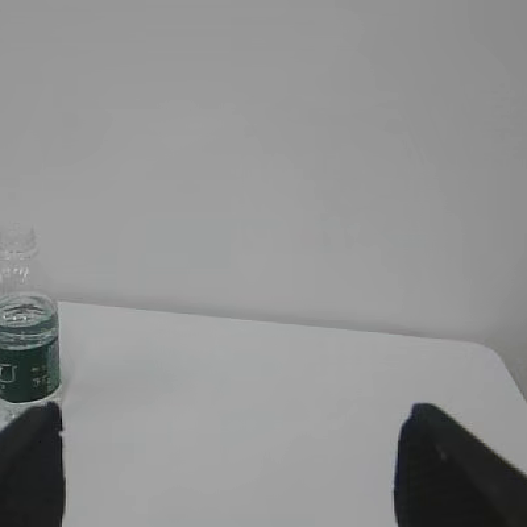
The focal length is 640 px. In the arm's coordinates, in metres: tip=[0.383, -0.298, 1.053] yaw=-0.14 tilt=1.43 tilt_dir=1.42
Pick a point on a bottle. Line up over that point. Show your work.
Bottle: at (21, 310)
Going straight down, the gripper lands: below the image
Gap right in the image ≈ -0.140 m
Gap up in the image ≈ 0.354 m
Image right, in the arm's axes = (cos(yaw), sin(yaw)) = (cos(-0.14), sin(-0.14)) = (0.990, -0.140)
Image up, in the arm's axes = (-sin(yaw), cos(yaw)) = (0.140, 0.990)
Move = gap right × image right + gap up × image up = -0.140 × (0.990, -0.140) + 0.354 × (0.140, 0.990) = (-0.089, 0.370) m
Target = tip + move = (0.383, -0.298) + (-0.089, 0.370) = (0.294, 0.072) m
Distance to move = √((-0.089)² + 0.370²) = 0.381 m
Already lined up (within 0.02 m)? 0.381 ≥ 0.02, so no
